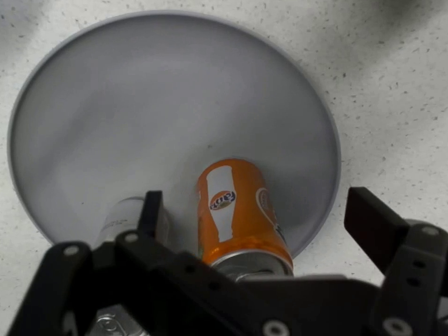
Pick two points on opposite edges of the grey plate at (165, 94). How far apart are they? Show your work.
Real size ≈ 24.5 cm
Edges: (11, 119), (338, 142)
Size in pixels = sqrt((338 - 11)^2 + (142 - 119)^2) = 328 px
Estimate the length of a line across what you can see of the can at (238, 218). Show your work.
Real size ≈ 5.2 cm
Edges: (198, 223), (275, 215)
Size in pixels = sqrt((275 - 198)^2 + (223 - 215)^2) = 77 px
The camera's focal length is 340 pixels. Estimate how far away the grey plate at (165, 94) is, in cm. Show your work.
Distance = focal length * real size / size in pixels = 340 * 24.5 / 328 = 25.4 cm
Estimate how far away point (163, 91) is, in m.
0.252
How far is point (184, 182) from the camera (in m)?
0.291
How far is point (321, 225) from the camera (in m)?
0.291
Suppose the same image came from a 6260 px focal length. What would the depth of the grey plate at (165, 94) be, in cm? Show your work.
Distance = focal length * real size / size in pixels = 6260 * 24.5 / 328 = 467.6 cm
